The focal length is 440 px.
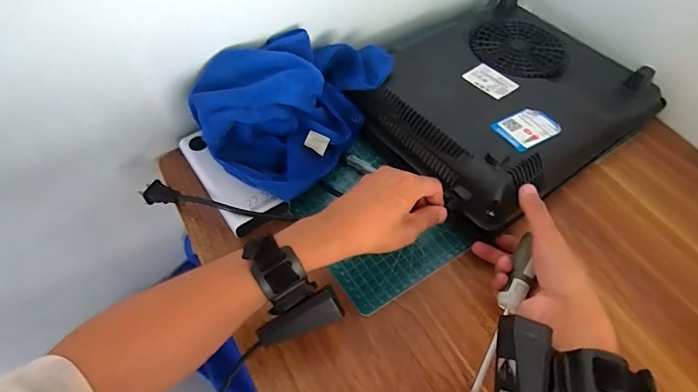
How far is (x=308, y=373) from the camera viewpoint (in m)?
0.406

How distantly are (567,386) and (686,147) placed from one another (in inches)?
17.37

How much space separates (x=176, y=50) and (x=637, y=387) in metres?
0.590

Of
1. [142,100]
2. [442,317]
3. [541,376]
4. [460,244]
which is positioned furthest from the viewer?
[142,100]

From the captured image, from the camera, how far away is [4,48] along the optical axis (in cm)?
35.5

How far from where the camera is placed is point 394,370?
410 mm

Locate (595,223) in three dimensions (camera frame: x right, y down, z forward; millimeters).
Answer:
(272, 30, 502)

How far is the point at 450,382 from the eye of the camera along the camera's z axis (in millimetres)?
405

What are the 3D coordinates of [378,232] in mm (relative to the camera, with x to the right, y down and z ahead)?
(24, 31, 376)

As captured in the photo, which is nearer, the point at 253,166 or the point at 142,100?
the point at 253,166

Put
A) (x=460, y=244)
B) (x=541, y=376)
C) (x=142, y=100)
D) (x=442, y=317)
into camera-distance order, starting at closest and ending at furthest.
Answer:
1. (x=541, y=376)
2. (x=442, y=317)
3. (x=460, y=244)
4. (x=142, y=100)

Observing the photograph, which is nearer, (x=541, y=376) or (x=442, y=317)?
(x=541, y=376)

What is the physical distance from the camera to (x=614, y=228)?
0.503m

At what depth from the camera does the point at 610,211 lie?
0.518 m

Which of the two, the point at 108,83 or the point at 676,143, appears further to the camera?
the point at 676,143

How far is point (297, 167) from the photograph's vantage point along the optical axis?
18.86 inches

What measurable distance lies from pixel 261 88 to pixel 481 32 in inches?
12.83

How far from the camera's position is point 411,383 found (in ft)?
1.330

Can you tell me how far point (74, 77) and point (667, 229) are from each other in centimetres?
67.3

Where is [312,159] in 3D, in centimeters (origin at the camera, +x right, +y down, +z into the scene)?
(-4.1, -4.1, 49.3)

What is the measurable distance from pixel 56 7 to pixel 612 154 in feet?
2.061

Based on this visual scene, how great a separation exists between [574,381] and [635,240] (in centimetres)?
25.6

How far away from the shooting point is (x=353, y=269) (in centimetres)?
45.1
